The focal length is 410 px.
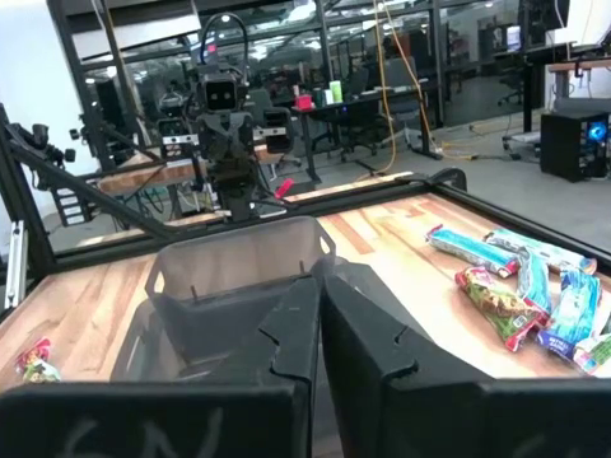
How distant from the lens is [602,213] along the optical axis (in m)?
2.67

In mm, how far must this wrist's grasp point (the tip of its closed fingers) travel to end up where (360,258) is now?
477

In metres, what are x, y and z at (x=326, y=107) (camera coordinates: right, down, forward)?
(0.214, -1.278, 4.373)

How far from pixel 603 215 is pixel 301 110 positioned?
279.2 cm

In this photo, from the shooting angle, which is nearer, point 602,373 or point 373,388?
point 373,388

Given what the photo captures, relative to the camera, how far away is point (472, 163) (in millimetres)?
4253

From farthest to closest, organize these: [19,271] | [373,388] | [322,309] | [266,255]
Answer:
1. [19,271]
2. [266,255]
3. [322,309]
4. [373,388]

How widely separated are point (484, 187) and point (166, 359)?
353.3cm

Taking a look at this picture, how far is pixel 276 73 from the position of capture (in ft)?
15.20

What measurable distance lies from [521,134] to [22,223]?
4.74 metres

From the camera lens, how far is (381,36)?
15.058ft

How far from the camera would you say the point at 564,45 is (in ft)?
11.87

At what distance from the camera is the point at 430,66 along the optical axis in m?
4.81

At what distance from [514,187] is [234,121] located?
3.34 m

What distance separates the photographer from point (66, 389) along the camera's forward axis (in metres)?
0.03

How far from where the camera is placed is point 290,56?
4603 mm

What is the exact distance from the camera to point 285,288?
0.53 m

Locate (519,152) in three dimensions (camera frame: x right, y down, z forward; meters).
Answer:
(2.145, -0.774, 4.245)

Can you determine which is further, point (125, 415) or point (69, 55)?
point (69, 55)

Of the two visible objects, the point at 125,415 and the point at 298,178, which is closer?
the point at 125,415

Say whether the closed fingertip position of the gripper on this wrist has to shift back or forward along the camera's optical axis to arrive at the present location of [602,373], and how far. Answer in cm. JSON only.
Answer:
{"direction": "forward", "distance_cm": 19.1}

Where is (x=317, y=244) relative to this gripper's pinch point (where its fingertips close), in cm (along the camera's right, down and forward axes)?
(0.9, 0.2, 41.0)

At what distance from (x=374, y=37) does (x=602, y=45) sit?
2128 mm

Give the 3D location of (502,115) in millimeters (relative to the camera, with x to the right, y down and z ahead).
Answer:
(2450, -1425, 5275)

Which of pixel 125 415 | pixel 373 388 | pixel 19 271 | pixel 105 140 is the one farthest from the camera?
pixel 105 140

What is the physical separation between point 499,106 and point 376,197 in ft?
17.01

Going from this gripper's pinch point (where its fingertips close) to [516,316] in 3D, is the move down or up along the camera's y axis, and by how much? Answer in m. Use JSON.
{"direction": "down", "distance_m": 0.058}
